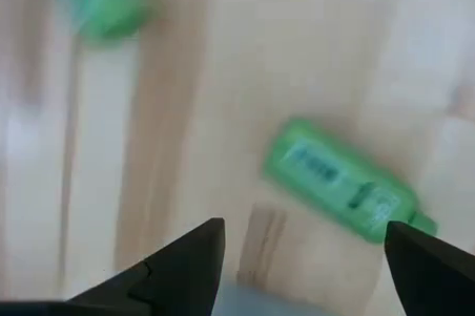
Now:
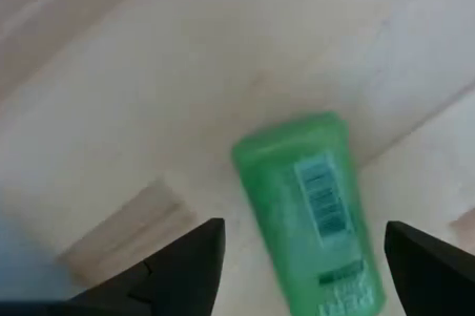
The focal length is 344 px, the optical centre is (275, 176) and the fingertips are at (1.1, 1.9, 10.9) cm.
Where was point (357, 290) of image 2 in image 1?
[382, 199]
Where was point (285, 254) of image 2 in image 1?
[321, 200]
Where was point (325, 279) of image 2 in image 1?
[353, 205]
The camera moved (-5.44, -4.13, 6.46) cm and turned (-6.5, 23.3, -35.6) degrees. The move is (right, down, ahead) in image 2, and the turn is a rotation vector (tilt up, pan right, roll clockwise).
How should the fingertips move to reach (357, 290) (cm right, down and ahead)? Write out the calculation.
Same point in image 1: (382, 199)
Lens distortion: small
Without the rotation = (382, 199) rotated by (6.5, -23.3, 35.6) degrees = (227, 176)
Disparity in x = 227 - 357 = -130 px
Pixels from centre = 227 - 275 = -48 px
Depth = (focal length * move right - pixels from centre * move ahead) / disparity = (344 * (-5.44) - (-48) * 6.46) / (-130) = (-1871.36 - (-310.08)) / (-130) = -1561.28 / (-130) = 12.0 cm
Right of the camera = (x - centre x) * depth / focal length = (357 - 275) * 12.0 / 344 = 2.9 cm
Down from the camera = (y - centre y) * depth / focal length = (290 - 176) * 12.0 / 344 = 4.0 cm
Offset = (right, down, depth) - fingertips = (2.9, 4.0, 12.0) - (1.1, 1.9, 10.9) = (1.8, 2.1, 1.1) cm
Would closing now pinch that exact spot? no
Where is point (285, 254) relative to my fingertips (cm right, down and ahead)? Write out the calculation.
Same point in image 1: (321, 200)
Lens distortion: small
Without the rotation = (321, 200) rotated by (6.5, -23.3, 35.6) degrees = (176, 142)
Disparity in y = 142 - 254 = -112 px
Pixels from centre = 142 - 176 = -34 px
Depth = (focal length * move down - pixels from centre * move ahead) / disparity = (344 * (-4.13) - (-34) * 6.46) / (-112) = (-1420.72 - (-219.64)) / (-112) = -1201.08 / (-112) = 10.7 cm
Right of the camera = (x - centre x) * depth / focal length = (285 - 275) * 10.7 / 344 = 0.3 cm
Down from the camera = (y - centre y) * depth / focal length = (254 - 176) * 10.7 / 344 = 2.4 cm
Offset = (right, down, depth) - fingertips = (0.3, 2.4, 10.7) - (1.1, 1.9, 10.9) = (-0.8, 0.5, -0.2) cm
Would closing now pinch that exact spot? yes
